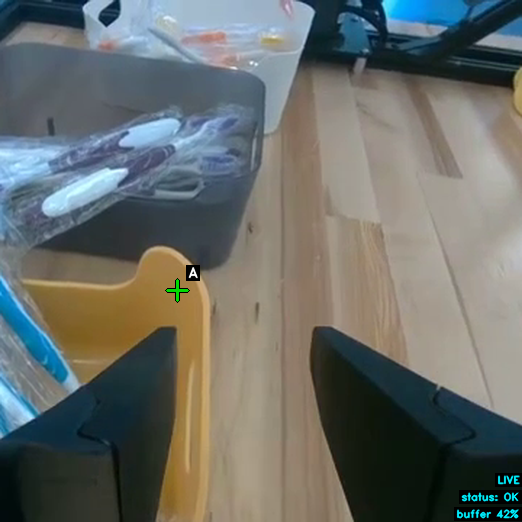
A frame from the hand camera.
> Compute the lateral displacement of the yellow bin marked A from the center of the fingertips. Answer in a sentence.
The left/right gap between the gripper fingers and the yellow bin marked A measures 2.5cm left.
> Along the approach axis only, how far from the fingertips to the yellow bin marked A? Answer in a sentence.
Only counting the approach direction, the yellow bin marked A is forward of the fingertip plane by 10.1cm.
